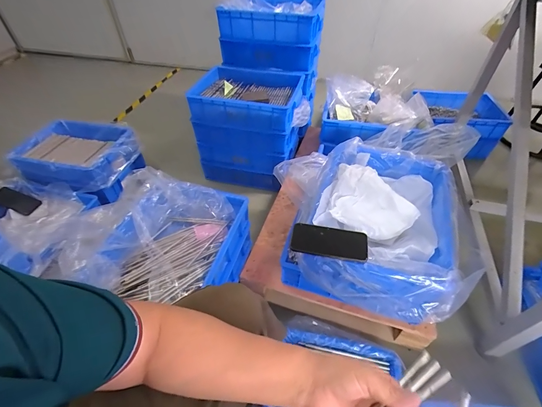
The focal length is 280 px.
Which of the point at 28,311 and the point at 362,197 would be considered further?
the point at 362,197

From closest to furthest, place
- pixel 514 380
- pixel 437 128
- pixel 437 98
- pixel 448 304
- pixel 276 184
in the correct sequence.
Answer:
pixel 448 304
pixel 514 380
pixel 437 128
pixel 276 184
pixel 437 98

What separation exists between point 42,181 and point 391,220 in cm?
142.3

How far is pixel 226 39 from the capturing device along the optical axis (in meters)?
1.11

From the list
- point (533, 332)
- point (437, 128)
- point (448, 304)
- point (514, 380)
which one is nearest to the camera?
point (448, 304)

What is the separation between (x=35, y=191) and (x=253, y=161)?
96.8 centimetres

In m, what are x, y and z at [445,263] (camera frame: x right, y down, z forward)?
(0.357, 0.122, 0.574)

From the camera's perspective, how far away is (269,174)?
119.8 cm

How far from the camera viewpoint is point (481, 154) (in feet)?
4.46

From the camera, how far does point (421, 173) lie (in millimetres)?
822

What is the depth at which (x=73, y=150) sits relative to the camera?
1.27 meters

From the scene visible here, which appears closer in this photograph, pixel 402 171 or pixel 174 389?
pixel 174 389

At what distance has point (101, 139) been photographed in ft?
4.49

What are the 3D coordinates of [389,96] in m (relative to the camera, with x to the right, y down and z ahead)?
(0.448, -0.402, 1.062)

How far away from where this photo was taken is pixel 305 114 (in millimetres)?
1101

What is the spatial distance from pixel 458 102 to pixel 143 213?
1.58m

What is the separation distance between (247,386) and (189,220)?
60.9cm

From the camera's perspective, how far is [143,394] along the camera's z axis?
1.178ft

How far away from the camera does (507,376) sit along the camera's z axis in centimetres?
74.4

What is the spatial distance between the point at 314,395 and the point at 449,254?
1.434 feet

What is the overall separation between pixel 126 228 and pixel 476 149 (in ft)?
5.04

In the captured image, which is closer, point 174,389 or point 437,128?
point 174,389

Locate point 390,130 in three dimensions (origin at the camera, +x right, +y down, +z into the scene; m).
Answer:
(0.418, -0.256, 0.982)
